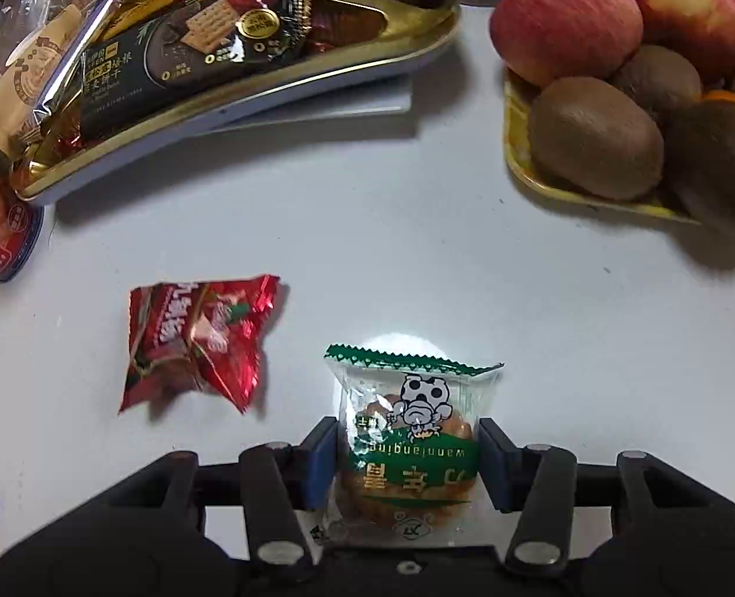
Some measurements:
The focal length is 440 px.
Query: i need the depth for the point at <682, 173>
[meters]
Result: Roughly 0.141m.
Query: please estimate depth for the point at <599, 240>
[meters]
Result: Maybe 0.179m.
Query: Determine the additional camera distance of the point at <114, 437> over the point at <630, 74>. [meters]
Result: Close to 0.037m.
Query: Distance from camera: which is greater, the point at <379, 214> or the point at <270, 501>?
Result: It's the point at <379, 214>.
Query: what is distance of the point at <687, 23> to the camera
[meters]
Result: 0.142m or so.
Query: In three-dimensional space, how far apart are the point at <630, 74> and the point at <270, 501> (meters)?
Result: They're about 0.219m apart.
